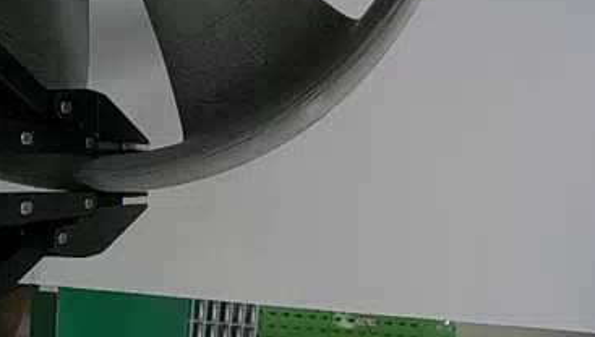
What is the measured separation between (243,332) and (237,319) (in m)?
0.053

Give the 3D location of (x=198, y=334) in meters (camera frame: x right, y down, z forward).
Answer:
(-0.319, 0.537, 1.108)

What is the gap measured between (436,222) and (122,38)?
1.254 ft

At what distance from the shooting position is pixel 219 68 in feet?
0.474

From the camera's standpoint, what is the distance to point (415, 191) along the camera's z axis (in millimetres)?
381

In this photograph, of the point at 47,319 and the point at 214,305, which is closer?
the point at 47,319

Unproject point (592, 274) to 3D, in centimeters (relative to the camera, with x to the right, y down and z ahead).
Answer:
(33.8, 12.2, 40.4)

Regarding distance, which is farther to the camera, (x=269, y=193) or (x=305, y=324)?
(x=305, y=324)

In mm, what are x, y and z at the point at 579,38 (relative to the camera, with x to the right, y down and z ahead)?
(299, -138, 377)

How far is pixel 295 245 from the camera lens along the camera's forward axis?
0.379m

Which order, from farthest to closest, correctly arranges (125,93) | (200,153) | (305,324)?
1. (305,324)
2. (125,93)
3. (200,153)

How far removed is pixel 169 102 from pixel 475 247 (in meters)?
0.366

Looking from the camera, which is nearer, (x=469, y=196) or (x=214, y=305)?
(x=469, y=196)

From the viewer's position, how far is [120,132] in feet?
0.442

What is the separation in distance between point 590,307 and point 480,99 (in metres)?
0.277

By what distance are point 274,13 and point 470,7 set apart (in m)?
0.308

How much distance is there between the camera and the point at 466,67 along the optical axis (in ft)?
1.220

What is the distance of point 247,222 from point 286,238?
0.045 metres

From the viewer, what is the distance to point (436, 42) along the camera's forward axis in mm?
368

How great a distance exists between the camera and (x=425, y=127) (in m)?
0.375

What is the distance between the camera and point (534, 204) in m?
0.391

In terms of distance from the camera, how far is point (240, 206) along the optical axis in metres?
0.371

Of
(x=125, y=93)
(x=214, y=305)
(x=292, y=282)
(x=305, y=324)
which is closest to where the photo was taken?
(x=125, y=93)
